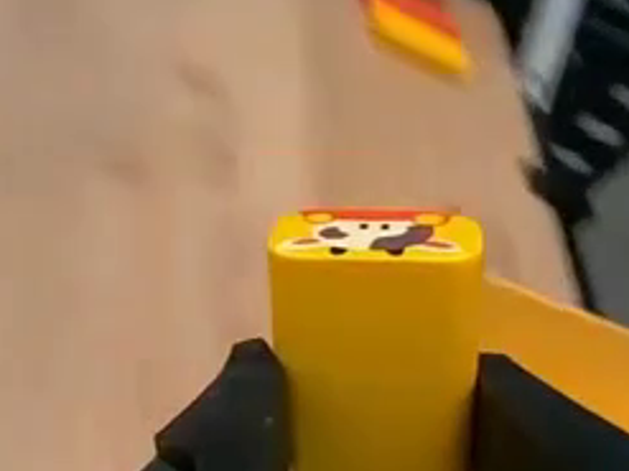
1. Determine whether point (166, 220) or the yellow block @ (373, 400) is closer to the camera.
The yellow block @ (373, 400)
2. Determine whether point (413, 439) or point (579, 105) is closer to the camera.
Point (413, 439)
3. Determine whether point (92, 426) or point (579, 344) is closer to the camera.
Point (92, 426)
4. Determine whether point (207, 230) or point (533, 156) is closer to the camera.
Point (207, 230)
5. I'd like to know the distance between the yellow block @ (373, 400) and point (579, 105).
71.7 cm
